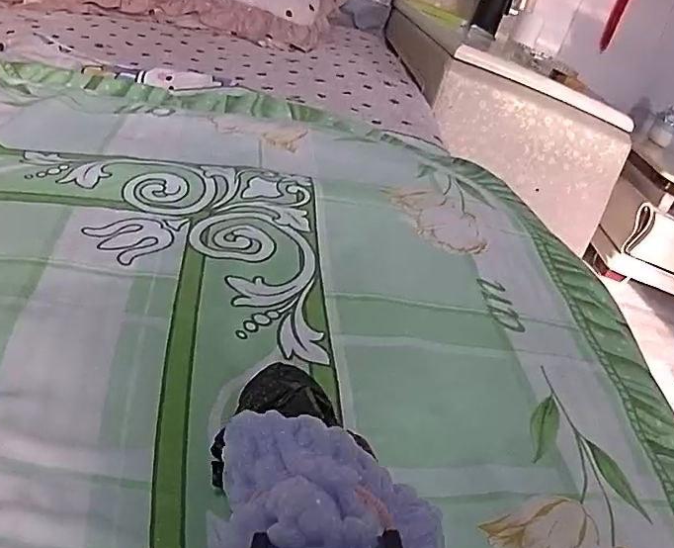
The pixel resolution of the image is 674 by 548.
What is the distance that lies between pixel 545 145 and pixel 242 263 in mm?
964

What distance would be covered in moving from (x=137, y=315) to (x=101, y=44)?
952mm

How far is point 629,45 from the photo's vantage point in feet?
7.260

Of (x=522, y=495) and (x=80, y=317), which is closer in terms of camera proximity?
(x=522, y=495)

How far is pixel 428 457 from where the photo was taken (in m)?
0.319

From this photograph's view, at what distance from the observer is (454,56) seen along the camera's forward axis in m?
1.150

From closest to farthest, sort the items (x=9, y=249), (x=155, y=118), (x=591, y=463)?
1. (x=591, y=463)
2. (x=9, y=249)
3. (x=155, y=118)

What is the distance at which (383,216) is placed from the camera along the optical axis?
53.7cm

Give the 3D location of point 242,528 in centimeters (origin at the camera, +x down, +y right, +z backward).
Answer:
(5.4, -2.0, -12.1)

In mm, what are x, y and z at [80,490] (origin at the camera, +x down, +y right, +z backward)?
(95, -119, -248)

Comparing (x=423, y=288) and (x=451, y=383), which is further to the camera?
(x=423, y=288)

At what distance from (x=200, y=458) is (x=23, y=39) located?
0.923 meters

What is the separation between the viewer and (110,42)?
1122mm

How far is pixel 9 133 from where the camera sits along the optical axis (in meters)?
0.524

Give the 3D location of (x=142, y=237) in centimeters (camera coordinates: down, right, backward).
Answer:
(-3.0, -14.2, -43.5)

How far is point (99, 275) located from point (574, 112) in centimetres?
109.5

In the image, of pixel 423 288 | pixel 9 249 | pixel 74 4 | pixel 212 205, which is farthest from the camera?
pixel 74 4

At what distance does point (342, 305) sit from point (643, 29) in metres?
2.418

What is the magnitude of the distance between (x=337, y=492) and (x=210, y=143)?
0.523m

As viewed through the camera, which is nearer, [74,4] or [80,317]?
[80,317]

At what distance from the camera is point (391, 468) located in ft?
1.012

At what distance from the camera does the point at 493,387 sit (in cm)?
37.8

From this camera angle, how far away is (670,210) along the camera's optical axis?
1865mm
